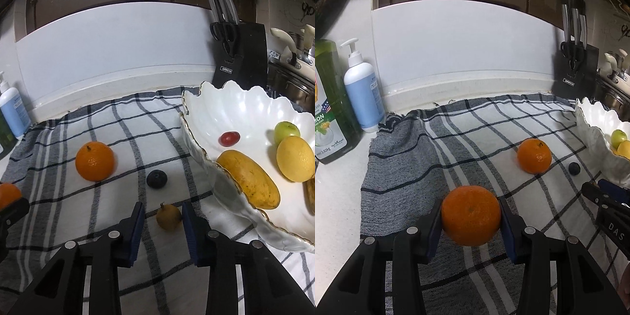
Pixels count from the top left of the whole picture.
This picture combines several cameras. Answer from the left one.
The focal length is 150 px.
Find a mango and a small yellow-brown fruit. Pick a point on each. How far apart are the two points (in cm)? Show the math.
Mango: at (248, 179), depth: about 10.3 cm
Small yellow-brown fruit: at (168, 216), depth: about 11.9 cm
Gap in the image plane: about 7.0 cm
Depth gap = 11.9 - 10.3 = 1.6 cm
Total distance = sqrt(gap in the image plane^2 + depth gap^2) = sqrt(7.0^2 + 1.6^2) = 7.2 cm
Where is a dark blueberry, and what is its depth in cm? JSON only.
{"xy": [156, 178], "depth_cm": 15.3}
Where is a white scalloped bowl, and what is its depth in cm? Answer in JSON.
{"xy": [245, 116], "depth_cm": 21.9}
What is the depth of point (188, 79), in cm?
35.7
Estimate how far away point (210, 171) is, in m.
0.091
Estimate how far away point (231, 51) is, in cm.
24.5
